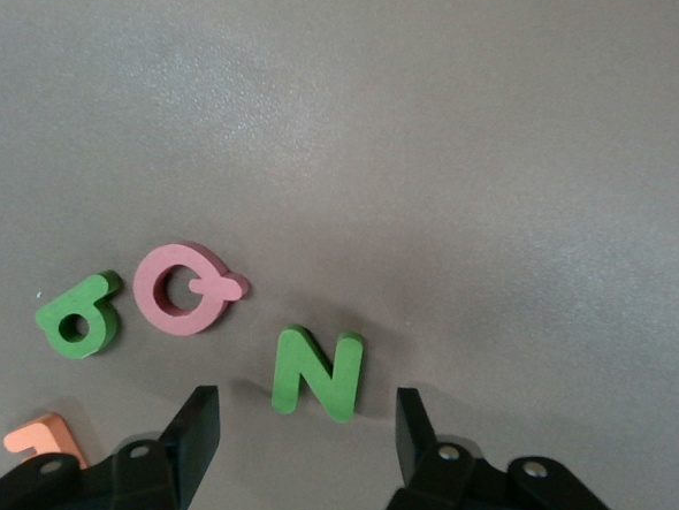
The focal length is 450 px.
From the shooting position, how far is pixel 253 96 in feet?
0.499

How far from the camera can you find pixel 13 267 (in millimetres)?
166

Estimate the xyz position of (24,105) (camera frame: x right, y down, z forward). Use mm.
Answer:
(-113, -54, 157)

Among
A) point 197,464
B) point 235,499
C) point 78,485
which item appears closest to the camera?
point 78,485

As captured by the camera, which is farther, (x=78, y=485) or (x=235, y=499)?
(x=235, y=499)

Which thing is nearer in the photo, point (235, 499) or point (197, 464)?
point (197, 464)

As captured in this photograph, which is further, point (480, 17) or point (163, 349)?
point (163, 349)

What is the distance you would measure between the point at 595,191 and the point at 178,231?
145 millimetres

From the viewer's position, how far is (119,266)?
0.537 feet

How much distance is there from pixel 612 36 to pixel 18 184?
211 millimetres

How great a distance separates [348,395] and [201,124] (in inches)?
4.25

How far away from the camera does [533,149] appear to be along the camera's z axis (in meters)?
0.149

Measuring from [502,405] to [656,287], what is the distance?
0.067m

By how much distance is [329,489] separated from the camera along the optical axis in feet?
0.564

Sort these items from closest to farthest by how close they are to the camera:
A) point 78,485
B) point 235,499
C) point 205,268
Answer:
point 78,485 → point 205,268 → point 235,499

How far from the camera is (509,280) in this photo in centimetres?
15.6

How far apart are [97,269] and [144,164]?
0.144 feet

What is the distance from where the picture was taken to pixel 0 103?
157 mm

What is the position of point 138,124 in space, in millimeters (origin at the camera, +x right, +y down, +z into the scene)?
(-71, -46, 156)

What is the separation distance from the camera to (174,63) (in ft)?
0.498

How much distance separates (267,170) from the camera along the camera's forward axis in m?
0.155

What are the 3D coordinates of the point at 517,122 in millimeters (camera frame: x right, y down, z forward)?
(59, -44, 148)

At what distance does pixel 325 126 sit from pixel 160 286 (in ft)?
0.270
